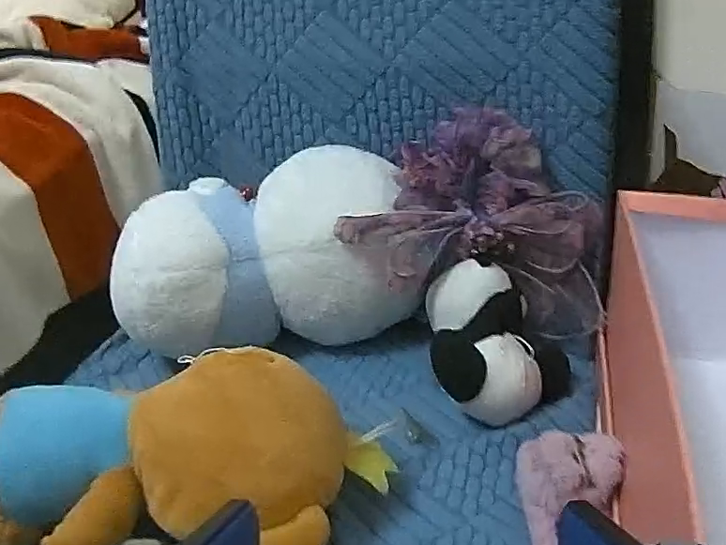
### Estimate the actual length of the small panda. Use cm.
Probably 9.9 cm.

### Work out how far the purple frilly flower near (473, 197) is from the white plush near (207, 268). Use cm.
Approximately 17.3 cm.

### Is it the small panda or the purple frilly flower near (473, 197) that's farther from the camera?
Looks like the purple frilly flower.

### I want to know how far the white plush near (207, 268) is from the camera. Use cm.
It's 41.2 cm away.

